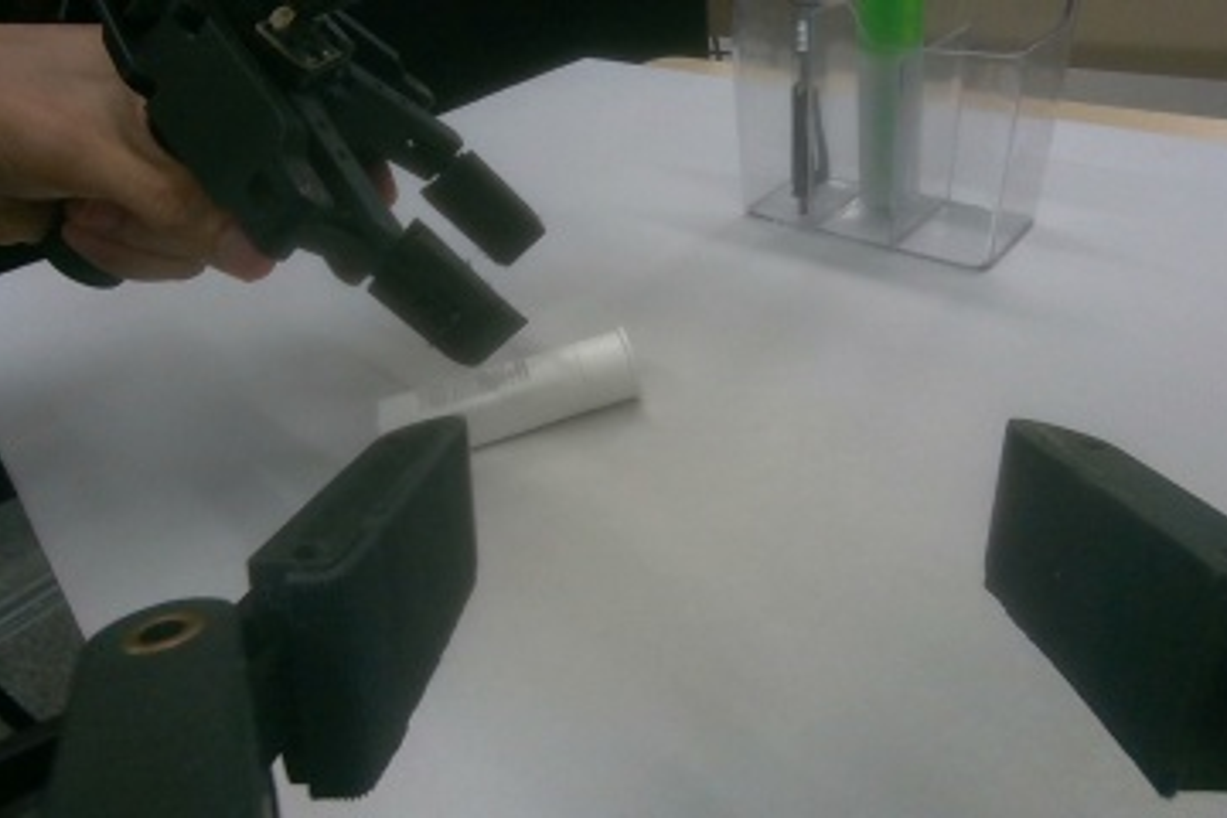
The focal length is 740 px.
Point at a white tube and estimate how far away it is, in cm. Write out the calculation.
Location: (577, 380)
Edges: (498, 366), (519, 431)
Size in pixels = √((519 - 498)² + (431 - 366)²) = 68 px
True size ≈ 2.3 cm
Depth = focal length × true size / size in pixels = 740 × 2.3 / 68 = 25.0 cm
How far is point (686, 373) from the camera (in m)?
0.280
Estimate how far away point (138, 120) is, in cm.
20.1
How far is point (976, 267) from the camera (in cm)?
31.4
